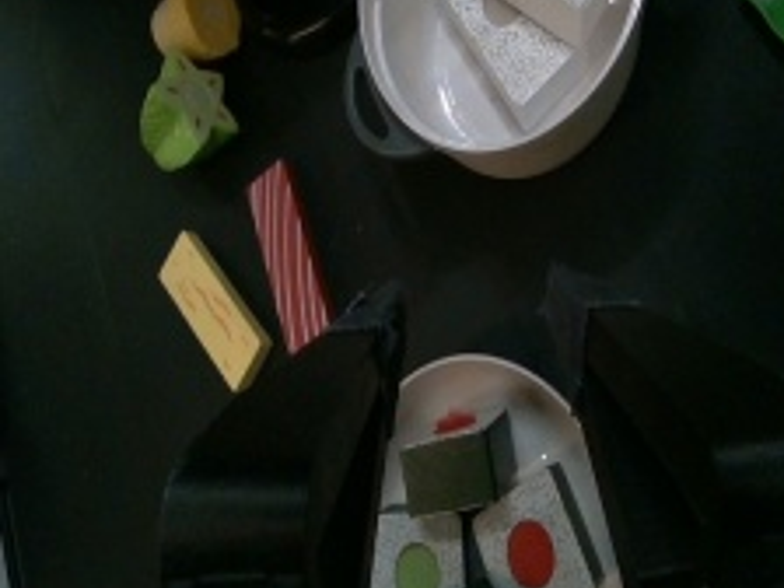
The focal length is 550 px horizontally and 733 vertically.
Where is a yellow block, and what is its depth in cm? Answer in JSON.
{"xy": [211, 306], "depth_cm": 35.5}
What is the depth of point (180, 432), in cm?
36.9
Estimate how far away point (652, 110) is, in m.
0.292
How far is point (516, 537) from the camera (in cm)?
25.0
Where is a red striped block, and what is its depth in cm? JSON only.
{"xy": [295, 274], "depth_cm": 32.8}
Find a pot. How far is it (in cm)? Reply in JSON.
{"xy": [425, 89], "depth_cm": 31.1}
